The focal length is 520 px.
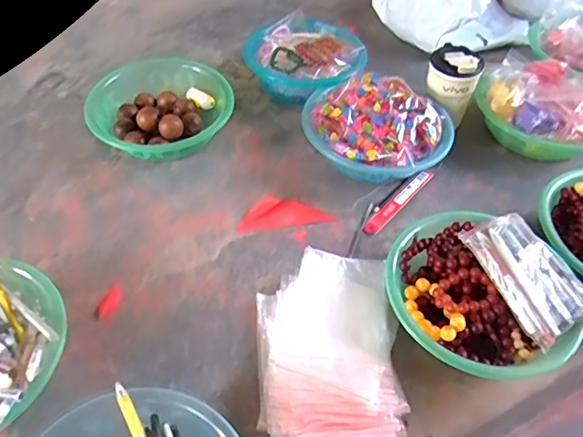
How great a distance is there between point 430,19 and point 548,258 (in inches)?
25.90

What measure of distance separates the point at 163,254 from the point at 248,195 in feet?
0.535

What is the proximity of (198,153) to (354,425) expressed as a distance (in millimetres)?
521

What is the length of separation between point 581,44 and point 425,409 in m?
0.796

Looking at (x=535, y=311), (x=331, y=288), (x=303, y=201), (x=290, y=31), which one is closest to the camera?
(x=535, y=311)

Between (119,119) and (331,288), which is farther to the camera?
(119,119)

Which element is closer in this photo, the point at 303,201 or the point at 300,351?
the point at 300,351

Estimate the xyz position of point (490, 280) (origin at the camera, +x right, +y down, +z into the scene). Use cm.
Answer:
(24.3, 7.6, 64.0)

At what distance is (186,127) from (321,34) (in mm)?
349

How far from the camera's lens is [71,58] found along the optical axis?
3.616 feet

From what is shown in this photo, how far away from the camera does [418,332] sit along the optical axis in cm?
61.8

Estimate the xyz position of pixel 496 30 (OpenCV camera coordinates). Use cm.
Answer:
(46.6, -42.8, 119.1)

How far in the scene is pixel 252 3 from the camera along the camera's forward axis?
49.43 inches

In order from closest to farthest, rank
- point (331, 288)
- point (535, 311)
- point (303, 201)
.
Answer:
point (535, 311) → point (331, 288) → point (303, 201)

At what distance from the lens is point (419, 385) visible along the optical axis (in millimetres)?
628

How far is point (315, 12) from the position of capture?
121.6 cm

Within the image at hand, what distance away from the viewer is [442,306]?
64.2cm

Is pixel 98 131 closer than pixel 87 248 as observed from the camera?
No

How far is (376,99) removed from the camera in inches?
32.47

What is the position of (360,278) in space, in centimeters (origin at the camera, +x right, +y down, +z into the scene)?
(9.3, 8.1, 70.8)

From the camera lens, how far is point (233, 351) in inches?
25.79

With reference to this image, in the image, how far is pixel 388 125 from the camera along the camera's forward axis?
0.806 metres

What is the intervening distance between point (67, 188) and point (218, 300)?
1.068 feet
